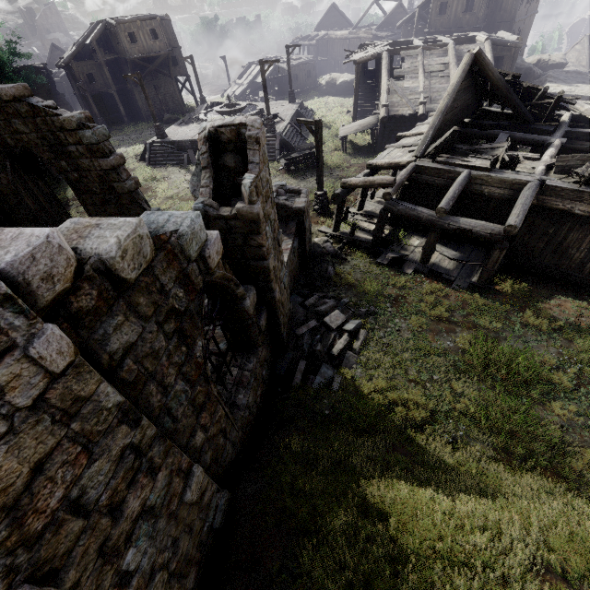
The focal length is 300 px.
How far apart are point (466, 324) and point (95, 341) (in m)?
10.4

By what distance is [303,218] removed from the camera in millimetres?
10922

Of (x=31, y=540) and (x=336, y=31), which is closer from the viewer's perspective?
(x=31, y=540)

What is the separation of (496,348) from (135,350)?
9.88 meters

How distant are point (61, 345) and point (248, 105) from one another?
34.5 meters

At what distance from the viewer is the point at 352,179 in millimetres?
12953

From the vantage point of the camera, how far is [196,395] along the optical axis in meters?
4.27

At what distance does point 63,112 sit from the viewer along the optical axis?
413 inches

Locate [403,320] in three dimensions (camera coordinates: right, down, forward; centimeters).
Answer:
(372, 87, 1013)

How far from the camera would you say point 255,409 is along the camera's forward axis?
7.13 m

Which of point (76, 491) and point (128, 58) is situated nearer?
point (76, 491)

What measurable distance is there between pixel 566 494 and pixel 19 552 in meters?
8.27

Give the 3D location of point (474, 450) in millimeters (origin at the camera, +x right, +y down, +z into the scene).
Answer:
(4093, 3546, 6734)

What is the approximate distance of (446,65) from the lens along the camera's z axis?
21.4m

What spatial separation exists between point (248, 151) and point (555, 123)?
18808mm

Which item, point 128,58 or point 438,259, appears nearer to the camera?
point 438,259

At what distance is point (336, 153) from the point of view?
23469 millimetres

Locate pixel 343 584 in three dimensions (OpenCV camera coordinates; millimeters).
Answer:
(565, 3372, 3441)

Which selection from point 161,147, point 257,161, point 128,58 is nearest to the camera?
point 257,161

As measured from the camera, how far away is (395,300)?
11039 millimetres

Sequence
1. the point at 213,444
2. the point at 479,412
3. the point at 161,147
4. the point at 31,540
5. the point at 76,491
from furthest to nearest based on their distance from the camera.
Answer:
the point at 161,147 → the point at 479,412 → the point at 213,444 → the point at 76,491 → the point at 31,540

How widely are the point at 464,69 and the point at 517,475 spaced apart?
15.5 meters

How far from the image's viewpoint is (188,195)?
20.6m
